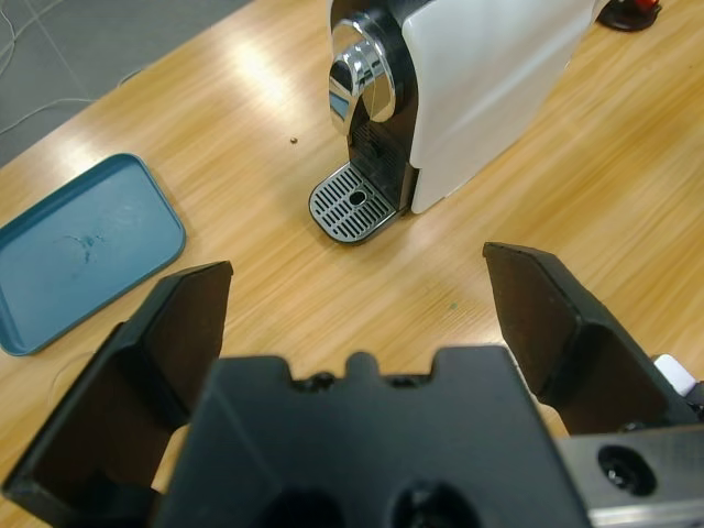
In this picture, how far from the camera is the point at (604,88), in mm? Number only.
415

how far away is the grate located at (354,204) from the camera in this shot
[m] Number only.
0.362

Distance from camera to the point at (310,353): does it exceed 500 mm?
No.

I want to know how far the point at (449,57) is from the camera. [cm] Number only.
19.3

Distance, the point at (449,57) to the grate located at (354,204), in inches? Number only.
7.2

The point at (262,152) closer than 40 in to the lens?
Yes.

